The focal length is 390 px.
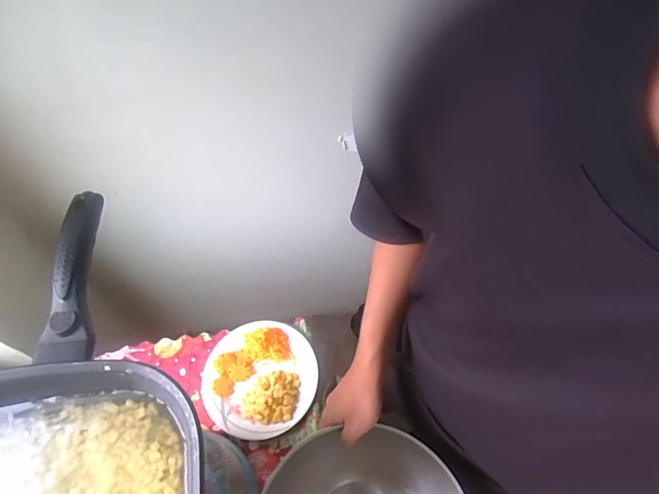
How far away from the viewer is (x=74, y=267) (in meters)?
0.393

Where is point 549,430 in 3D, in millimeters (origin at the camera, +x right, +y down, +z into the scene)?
(146, 122, 261)

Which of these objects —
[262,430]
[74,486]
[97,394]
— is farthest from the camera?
[262,430]

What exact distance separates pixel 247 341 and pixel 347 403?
35.2 centimetres

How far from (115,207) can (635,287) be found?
0.981m

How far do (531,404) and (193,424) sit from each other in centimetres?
26.6

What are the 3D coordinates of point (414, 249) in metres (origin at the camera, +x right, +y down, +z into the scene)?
(0.100, 0.003, 0.462)

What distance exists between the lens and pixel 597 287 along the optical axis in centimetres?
19.5

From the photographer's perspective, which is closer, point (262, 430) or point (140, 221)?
point (262, 430)

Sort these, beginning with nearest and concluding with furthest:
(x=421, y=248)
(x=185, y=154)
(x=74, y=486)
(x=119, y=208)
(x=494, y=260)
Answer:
(x=494, y=260)
(x=74, y=486)
(x=421, y=248)
(x=185, y=154)
(x=119, y=208)

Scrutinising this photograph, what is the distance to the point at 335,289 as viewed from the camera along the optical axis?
1.403 metres

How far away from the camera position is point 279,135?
2.439 feet

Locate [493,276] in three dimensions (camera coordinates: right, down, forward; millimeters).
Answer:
(105, 19, 252)

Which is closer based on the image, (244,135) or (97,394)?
(97,394)

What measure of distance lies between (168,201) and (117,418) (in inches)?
26.03

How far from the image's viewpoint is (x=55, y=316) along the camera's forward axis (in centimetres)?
37.8

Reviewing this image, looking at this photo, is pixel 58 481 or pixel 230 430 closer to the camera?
pixel 58 481

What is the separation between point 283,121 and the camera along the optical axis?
2.321 ft

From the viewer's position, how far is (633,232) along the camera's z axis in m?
0.171

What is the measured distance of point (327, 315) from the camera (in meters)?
1.518

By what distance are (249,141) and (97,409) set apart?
52.7 cm

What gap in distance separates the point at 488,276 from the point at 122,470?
1.132 ft

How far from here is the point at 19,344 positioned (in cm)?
82.1
